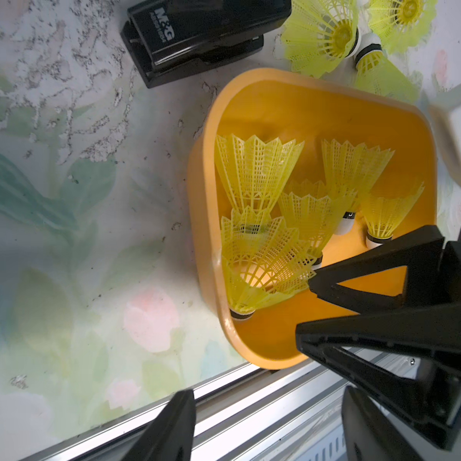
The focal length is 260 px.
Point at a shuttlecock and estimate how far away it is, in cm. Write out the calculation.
Position in the image: (321, 24)
Edges: (281, 38), (358, 38)
Apparent span = 358 - 281 = 77 px
Real span: about 6.5 cm
Depth = focal length * real span / apparent span = 260 * 6.5 / 77 = 21.9 cm
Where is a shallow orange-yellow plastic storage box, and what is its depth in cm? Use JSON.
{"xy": [272, 103], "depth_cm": 16.5}
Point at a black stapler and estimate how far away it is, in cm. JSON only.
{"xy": [183, 37], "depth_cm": 14.1}
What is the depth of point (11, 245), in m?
0.136
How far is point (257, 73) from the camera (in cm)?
13.2
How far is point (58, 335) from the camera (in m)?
0.151
